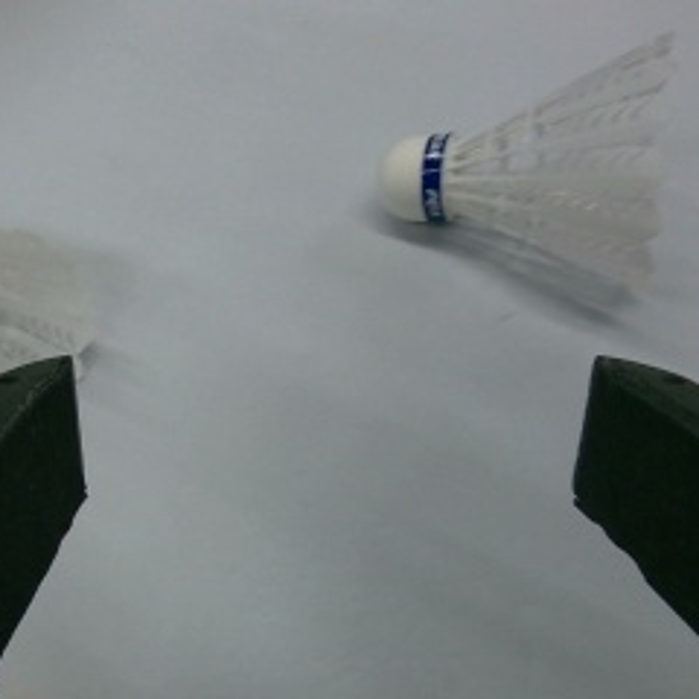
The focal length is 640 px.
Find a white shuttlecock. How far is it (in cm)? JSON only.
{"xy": [549, 182], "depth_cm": 15.8}
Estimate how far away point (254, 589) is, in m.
0.150
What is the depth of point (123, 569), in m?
0.156
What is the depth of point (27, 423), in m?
0.081
